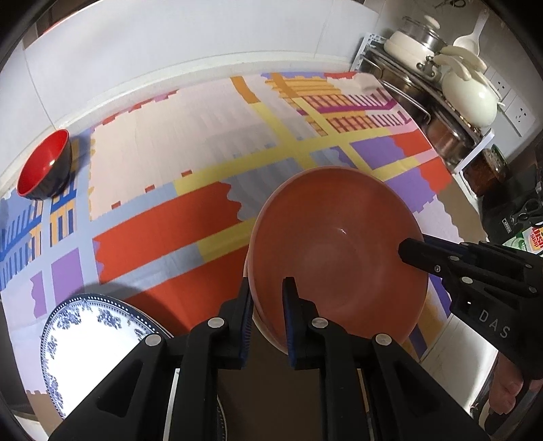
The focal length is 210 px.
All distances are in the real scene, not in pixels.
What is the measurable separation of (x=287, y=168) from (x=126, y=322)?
9.38 inches

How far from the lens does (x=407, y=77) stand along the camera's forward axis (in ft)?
0.981

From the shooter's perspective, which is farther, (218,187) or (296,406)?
(218,187)

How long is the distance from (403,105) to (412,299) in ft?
1.595

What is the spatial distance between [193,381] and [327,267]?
122 mm

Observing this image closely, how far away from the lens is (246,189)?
8.96 inches

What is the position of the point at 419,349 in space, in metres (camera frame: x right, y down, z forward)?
(0.183, 0.146, 0.174)

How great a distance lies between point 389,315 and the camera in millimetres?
122

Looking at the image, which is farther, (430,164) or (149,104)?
(430,164)

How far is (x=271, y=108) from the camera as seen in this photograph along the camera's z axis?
300mm

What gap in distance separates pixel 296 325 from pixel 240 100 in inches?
13.48

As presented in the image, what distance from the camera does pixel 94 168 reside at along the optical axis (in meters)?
0.210

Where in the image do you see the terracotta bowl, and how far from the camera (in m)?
(339,258), 0.152 m

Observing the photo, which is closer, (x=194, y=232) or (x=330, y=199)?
(x=330, y=199)

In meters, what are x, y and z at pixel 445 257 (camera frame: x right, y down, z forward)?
(0.101, 0.016, 0.088)

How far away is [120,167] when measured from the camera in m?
0.216

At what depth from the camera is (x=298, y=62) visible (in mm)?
346

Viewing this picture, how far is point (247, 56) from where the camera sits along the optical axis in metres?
0.297
